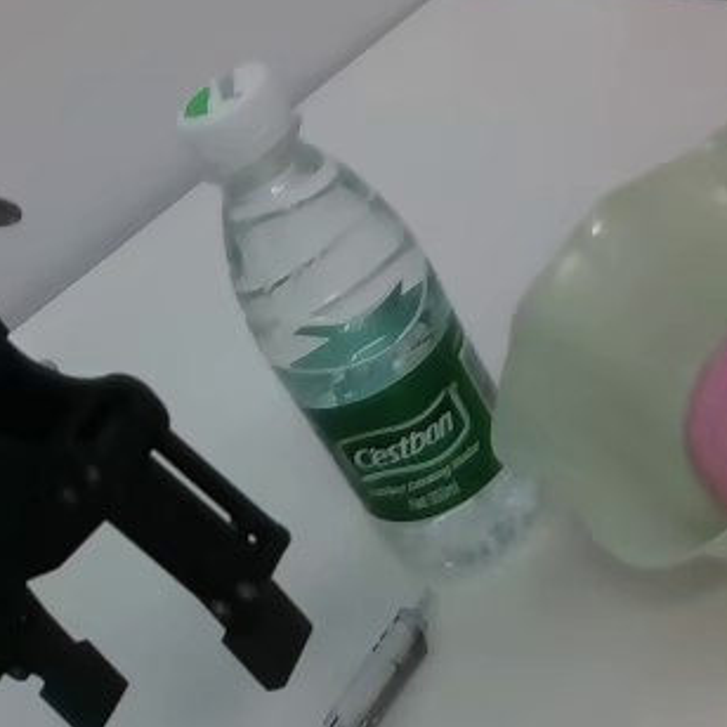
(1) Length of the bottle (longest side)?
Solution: 17.9 cm or so.
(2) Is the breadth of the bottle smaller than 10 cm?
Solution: Yes
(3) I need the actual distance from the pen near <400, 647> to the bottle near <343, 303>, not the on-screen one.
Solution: Looks like 11.4 cm.
